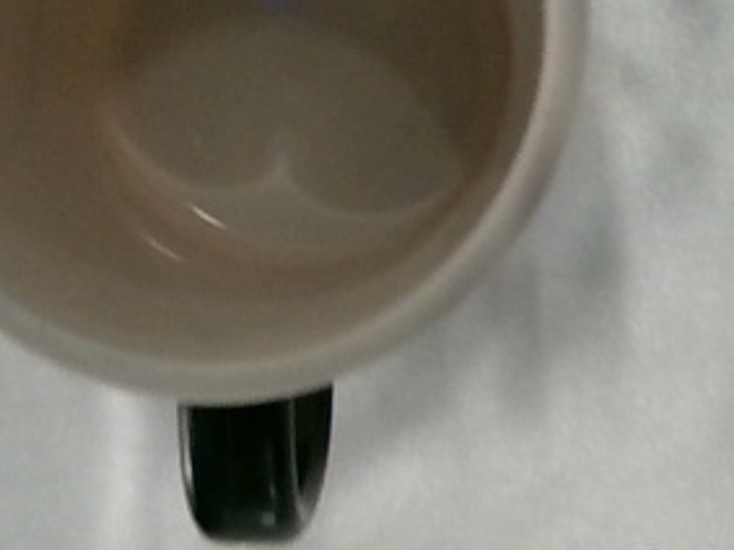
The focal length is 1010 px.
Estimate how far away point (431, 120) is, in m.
0.20
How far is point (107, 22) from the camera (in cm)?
18.9
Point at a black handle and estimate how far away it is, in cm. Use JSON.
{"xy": [252, 465], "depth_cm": 16.0}
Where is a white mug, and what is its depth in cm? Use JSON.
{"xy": [193, 11], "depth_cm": 19.8}
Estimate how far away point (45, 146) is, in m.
0.17
